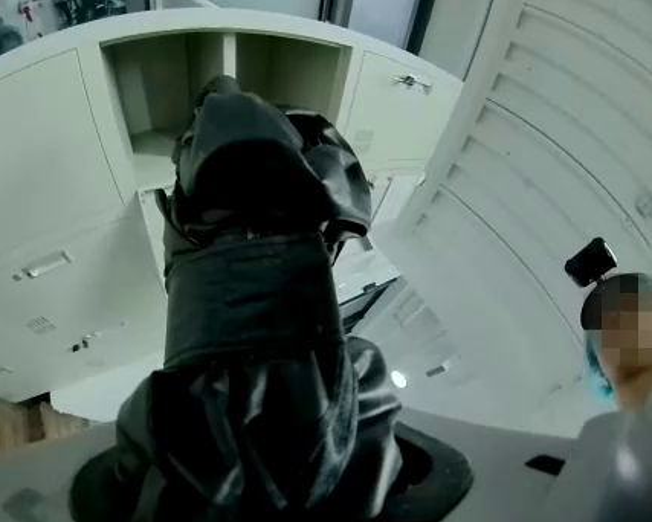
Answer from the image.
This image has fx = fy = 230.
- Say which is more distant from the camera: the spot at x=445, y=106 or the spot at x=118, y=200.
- I'd go with the spot at x=445, y=106.
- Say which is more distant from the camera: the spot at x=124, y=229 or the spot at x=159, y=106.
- I'd go with the spot at x=159, y=106.
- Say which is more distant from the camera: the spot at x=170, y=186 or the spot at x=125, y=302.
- I'd go with the spot at x=125, y=302.
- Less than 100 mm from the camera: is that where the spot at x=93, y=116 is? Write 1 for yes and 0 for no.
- 0
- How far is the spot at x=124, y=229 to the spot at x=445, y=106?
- Best guess: 916 mm.
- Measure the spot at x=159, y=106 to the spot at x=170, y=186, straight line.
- Around 410 mm.
